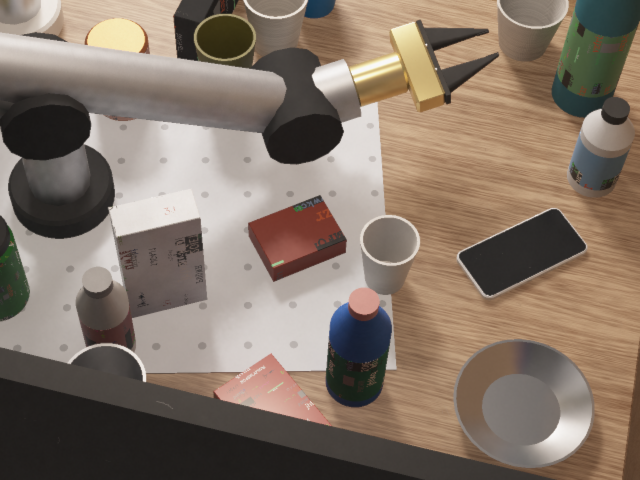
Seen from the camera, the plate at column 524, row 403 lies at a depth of 4.6 feet.
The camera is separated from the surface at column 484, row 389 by 4.6 feet.
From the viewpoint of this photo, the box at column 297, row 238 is 4.8 feet away.
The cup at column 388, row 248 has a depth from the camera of 4.8 feet.
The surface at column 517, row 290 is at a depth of 4.8 feet.
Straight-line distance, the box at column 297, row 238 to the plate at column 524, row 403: 1.0 feet.
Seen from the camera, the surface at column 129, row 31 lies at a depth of 5.0 feet.
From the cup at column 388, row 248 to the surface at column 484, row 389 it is 0.6 feet.
